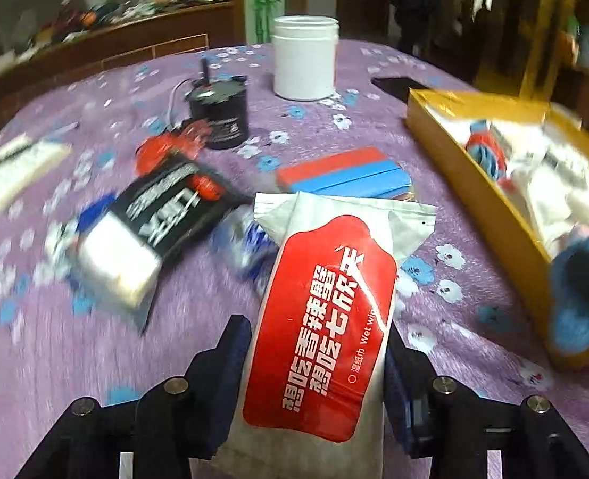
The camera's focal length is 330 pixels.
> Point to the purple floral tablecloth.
(458, 341)
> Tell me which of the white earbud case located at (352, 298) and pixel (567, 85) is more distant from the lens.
not in this picture
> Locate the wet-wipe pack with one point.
(325, 330)
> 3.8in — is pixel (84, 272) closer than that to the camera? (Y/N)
N
